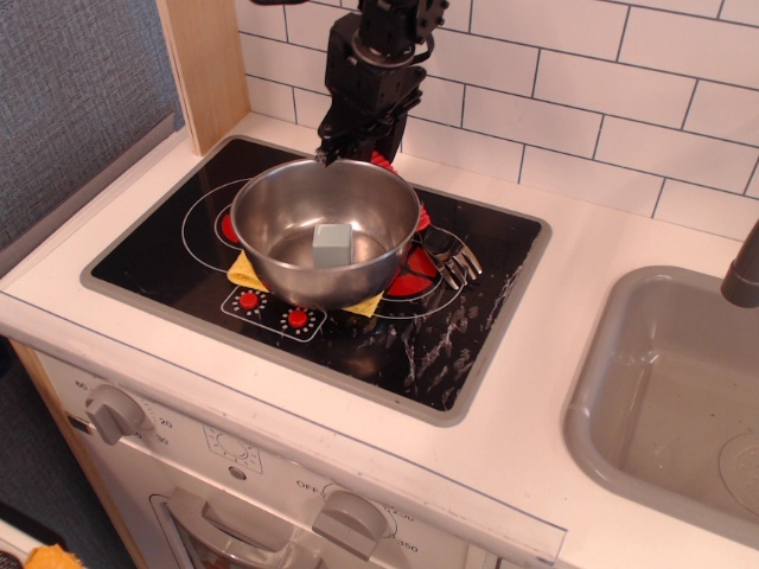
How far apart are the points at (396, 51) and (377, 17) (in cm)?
2.3
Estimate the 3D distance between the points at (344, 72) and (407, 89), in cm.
5.1
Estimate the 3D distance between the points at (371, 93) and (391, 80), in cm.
1.6
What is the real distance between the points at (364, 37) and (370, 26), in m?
0.010
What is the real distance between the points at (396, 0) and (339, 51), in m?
0.056
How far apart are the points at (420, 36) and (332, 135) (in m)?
0.082
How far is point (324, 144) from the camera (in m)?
0.473
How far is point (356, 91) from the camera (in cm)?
47.4
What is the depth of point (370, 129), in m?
0.503
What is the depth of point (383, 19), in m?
0.426
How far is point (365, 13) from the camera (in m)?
0.430
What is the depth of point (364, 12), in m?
0.430
